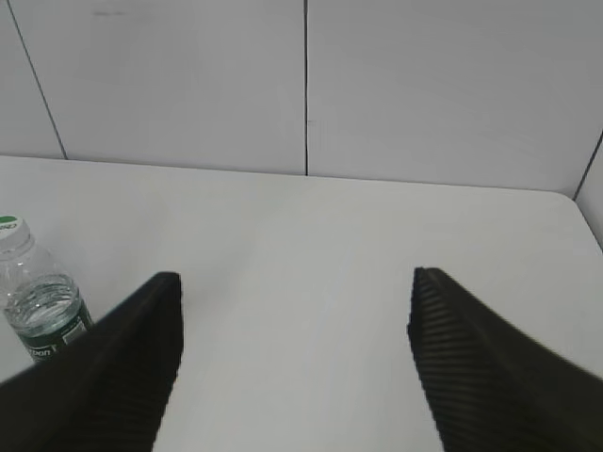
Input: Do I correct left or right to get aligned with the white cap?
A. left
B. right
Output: A
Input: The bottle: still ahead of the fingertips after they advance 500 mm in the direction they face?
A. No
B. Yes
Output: A
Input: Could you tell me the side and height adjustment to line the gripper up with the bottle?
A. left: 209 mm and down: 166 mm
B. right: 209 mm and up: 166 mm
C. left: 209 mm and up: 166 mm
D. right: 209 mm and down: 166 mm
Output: A
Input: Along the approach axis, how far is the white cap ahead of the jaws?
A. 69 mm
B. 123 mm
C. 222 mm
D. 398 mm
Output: C
